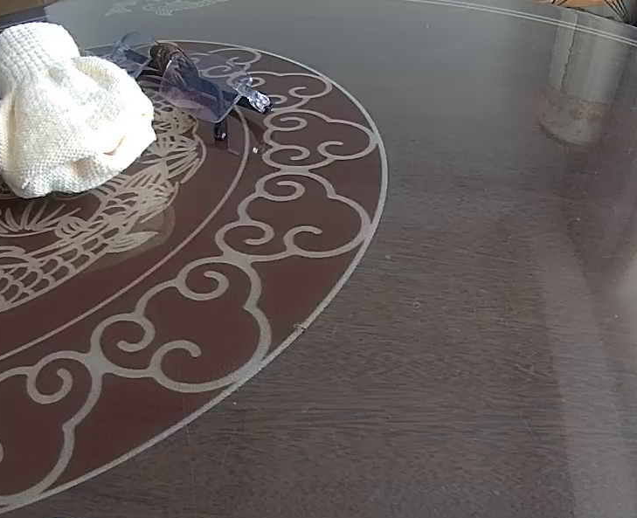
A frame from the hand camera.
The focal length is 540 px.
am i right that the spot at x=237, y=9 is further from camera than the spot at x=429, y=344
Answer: yes
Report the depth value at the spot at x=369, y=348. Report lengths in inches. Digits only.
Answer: 5.6
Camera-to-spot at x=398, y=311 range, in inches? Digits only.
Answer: 6.0
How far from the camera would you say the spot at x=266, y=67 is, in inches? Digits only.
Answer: 11.3
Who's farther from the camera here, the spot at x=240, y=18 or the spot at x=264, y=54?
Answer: spot at x=240, y=18
